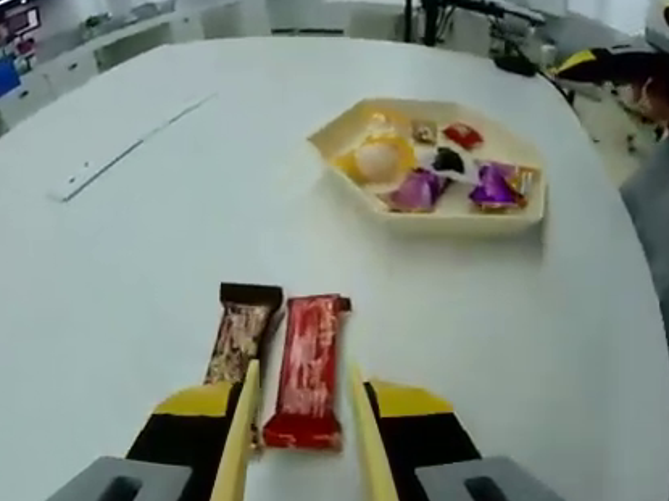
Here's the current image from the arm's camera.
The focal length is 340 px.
More than 10 cm between the camera and the red-wrapped bar near column 307, row 369? Answer: yes
Compute the depth of pixel column 255, row 447 in camera coordinates. I need it in centimetres. Answer: about 13.8 cm
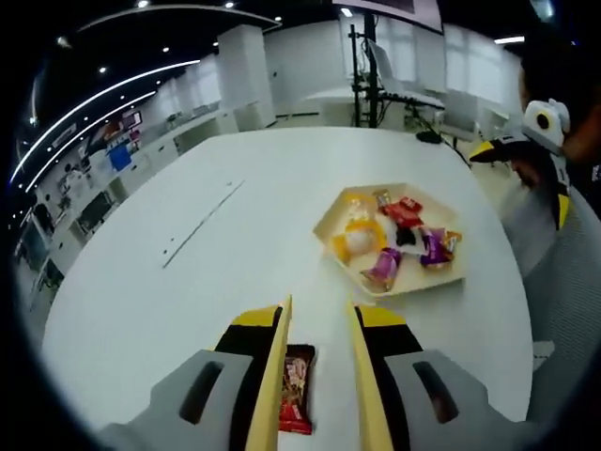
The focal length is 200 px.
More than 10 cm between the camera and pixel column 414, row 241? Answer: yes
Compute the depth of the beige hexagonal tray near column 327, row 223 in camera coordinates. I need it in centimetres. Answer: about 27.7 cm
